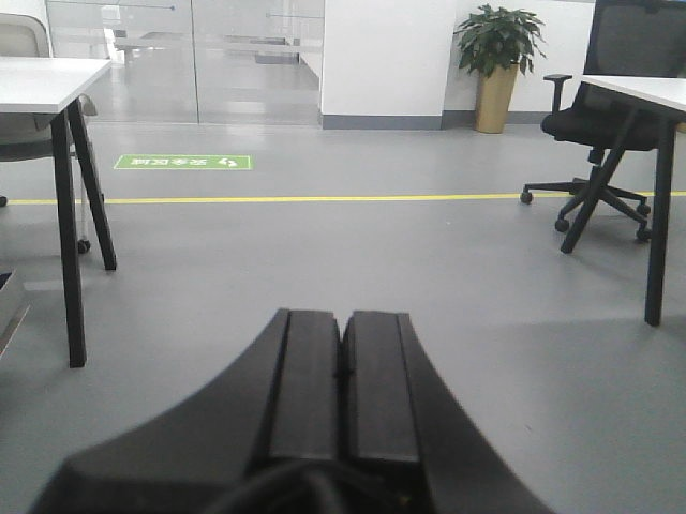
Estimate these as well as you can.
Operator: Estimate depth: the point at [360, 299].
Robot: 188 centimeters.
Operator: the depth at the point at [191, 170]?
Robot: 308 centimeters.
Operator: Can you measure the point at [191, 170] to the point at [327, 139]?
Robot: 116 centimeters.
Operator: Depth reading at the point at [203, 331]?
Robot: 167 centimeters.
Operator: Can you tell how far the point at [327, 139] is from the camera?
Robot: 386 centimeters.
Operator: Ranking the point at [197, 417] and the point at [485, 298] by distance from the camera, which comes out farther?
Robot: The point at [485, 298].
